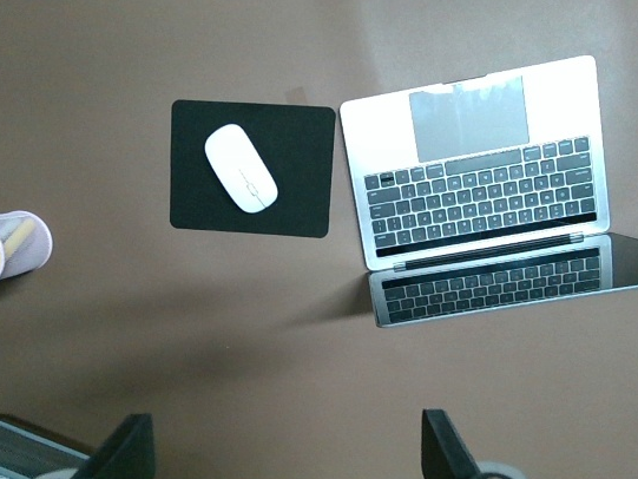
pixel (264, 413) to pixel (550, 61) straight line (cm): 57.3
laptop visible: yes
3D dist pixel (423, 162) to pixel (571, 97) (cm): 18.7
